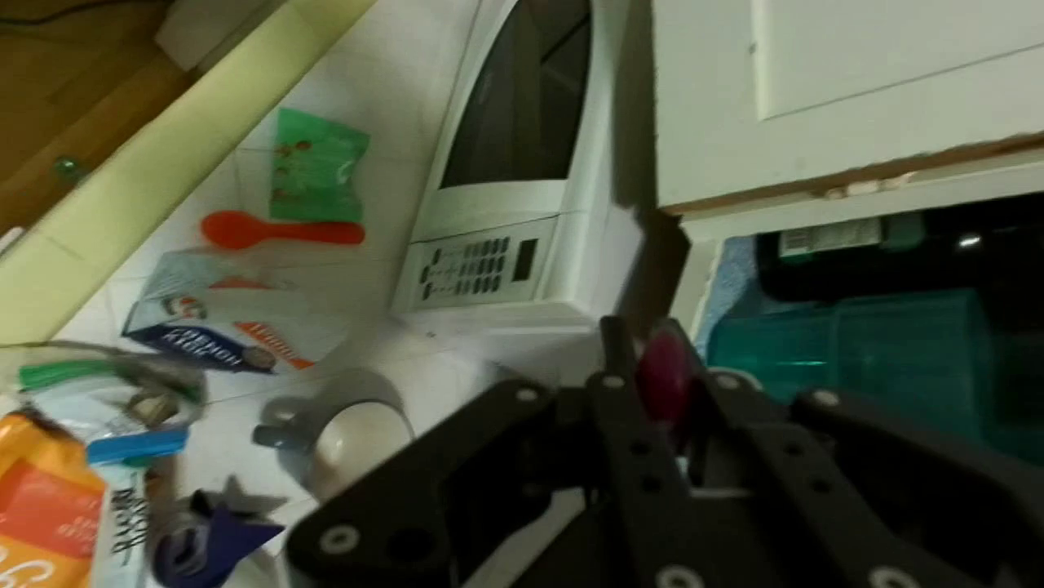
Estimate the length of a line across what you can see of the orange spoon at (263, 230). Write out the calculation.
Actual span ≈ 15.2 cm
Opposite edges: (200, 230), (364, 230)
Apparent span = 364 - 200 = 164 px
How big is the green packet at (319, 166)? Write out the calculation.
Actual span ≈ 10.1 cm
Opposite edges: (314, 222), (324, 118)
Apparent span = √((324 - 314)² + (222 - 118)²) = 104 px
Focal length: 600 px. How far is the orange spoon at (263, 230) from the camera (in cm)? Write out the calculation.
Depth = focal length × actual span / apparent span = 600 × 15.2 / 164 = 55.6 cm
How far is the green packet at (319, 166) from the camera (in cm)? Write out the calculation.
Depth = focal length × actual span / apparent span = 600 × 10.1 / 104 = 58.3 cm
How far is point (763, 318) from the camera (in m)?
0.389
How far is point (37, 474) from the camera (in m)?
0.380
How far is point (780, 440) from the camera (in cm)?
10.0
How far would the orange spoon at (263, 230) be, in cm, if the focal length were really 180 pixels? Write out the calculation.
Depth = focal length × actual span / apparent span = 180 × 15.2 / 164 = 16.7 cm
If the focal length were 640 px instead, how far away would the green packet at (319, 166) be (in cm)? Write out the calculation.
Depth = focal length × actual span / apparent span = 640 × 10.1 / 104 = 62.2 cm
